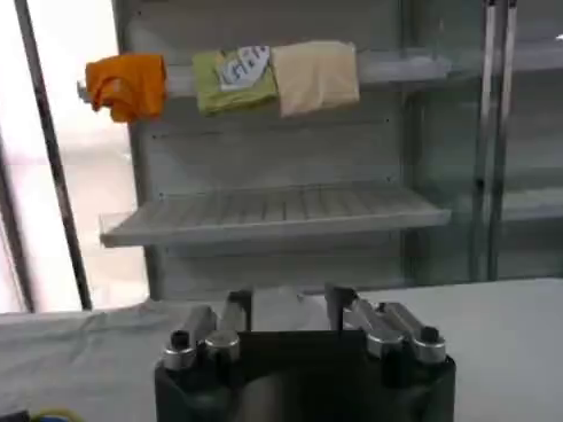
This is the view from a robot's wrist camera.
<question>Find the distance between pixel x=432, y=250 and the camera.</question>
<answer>About 115.0 cm.</answer>
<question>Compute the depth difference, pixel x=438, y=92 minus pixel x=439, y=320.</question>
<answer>About 65.0 cm.</answer>
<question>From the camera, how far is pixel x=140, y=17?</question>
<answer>About 124.3 cm.</answer>
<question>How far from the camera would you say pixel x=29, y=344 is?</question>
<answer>About 38.6 cm.</answer>
